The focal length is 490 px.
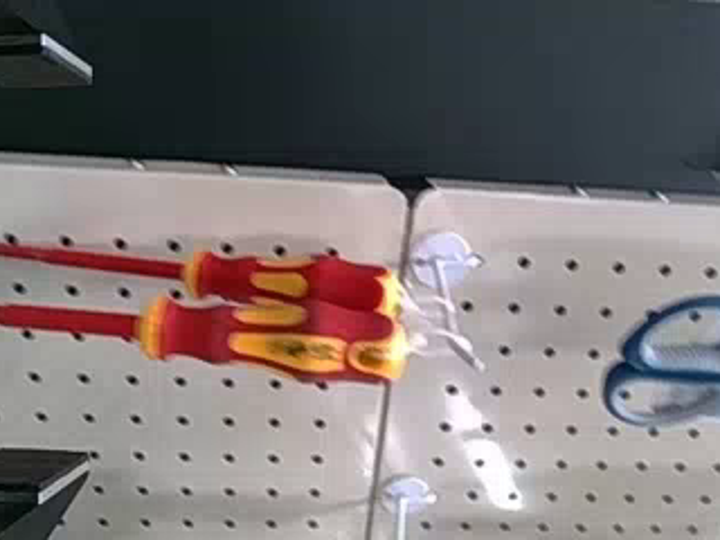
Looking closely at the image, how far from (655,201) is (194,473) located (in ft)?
1.096

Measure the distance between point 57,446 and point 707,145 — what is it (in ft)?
1.458

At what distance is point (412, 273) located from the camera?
28.2 cm

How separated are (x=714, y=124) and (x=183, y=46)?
1.016 ft

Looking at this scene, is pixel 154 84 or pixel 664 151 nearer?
pixel 154 84

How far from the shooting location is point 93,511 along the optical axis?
0.321m

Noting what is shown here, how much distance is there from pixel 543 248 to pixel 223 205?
0.184m

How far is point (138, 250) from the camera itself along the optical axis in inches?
10.29

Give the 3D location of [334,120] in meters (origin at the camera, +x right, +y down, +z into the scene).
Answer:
(-0.015, -0.087, 0.281)

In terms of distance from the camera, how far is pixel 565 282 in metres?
0.299

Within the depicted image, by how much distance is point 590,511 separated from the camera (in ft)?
1.207

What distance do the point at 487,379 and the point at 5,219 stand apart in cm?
29.6

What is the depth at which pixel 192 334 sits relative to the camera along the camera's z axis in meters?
0.179

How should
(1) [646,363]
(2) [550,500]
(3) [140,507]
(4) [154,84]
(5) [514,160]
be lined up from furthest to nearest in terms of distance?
(2) [550,500], (3) [140,507], (5) [514,160], (4) [154,84], (1) [646,363]

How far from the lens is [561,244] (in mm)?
290

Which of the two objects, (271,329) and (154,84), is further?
(154,84)

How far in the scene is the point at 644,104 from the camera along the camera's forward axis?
0.291m

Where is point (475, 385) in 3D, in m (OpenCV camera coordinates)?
(0.074, 0.074, 0.318)

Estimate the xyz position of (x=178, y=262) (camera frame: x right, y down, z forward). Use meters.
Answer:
(-0.101, -0.004, 0.266)

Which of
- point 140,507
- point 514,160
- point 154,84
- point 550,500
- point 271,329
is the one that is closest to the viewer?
point 271,329

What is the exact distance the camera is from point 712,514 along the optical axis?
1.247ft

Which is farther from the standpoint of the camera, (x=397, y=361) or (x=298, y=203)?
(x=298, y=203)

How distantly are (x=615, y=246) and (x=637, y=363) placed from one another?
0.104 metres
